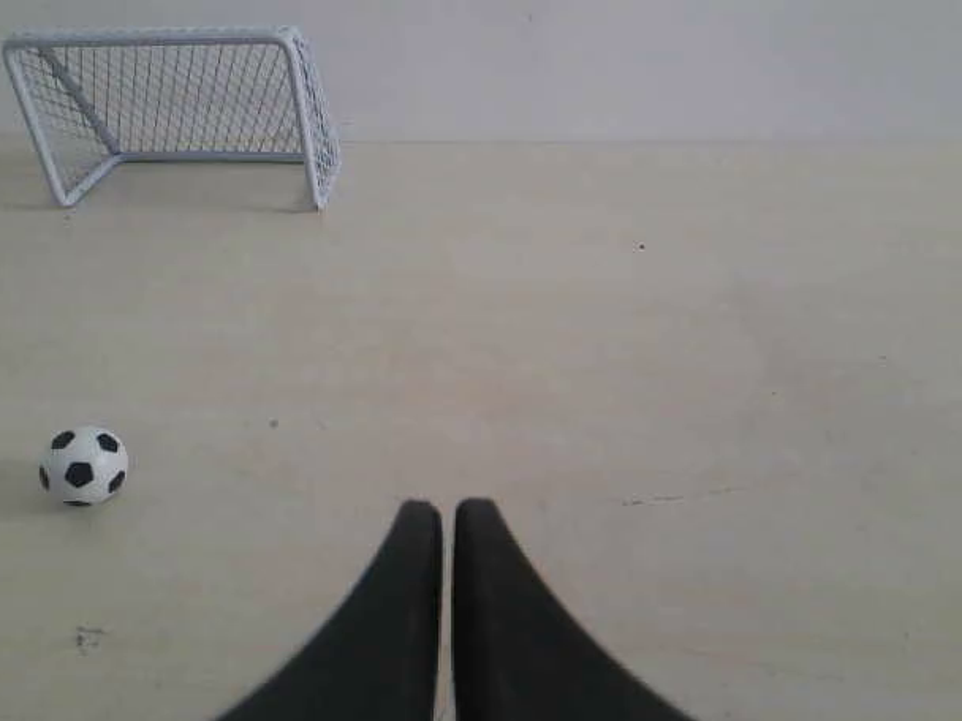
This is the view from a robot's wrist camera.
To carry something from the thin scratch over to the ball, which direction in the camera image does the arm travel, right or left?

left

One person says the ball is left of the thin scratch in the camera view; another says right. Which word did the mistaken person use: left or right?

right

